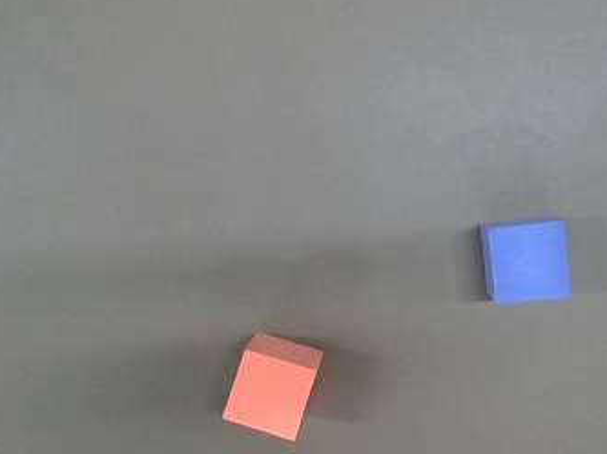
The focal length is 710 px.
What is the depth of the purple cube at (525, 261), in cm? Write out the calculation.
True span ~ 6.5 cm
Endpoints: (483, 266), (568, 257)
Span in pixels = sqrt((568 - 483)**2 + (266 - 257)**2) = 85 px
Depth = focal length * true span / span in pixels = 710 * 6.5 / 85 = 54.3 cm
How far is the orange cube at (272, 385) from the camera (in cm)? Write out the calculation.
True span ~ 7.7 cm
Endpoints: (258, 431), (288, 339)
Span in pixels = sqrt((288 - 258)**2 + (431 - 339)**2) = 97 px
Depth = focal length * true span / span in pixels = 710 * 7.7 / 97 = 56.4 cm
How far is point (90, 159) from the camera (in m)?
0.597
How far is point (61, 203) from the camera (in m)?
0.600
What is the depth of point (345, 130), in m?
0.594
